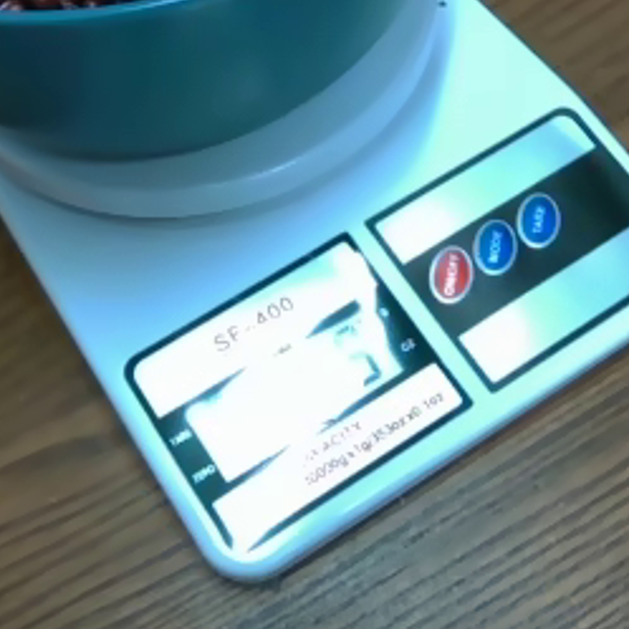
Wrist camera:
To put the bowl at <142, 79> dead centre, is aiming the camera a bit more to the left the correct fix?
Answer: yes
To drag the bowl at <142, 79> away from the centre of the photo, which way should it be pulled, left or right?
Answer: left
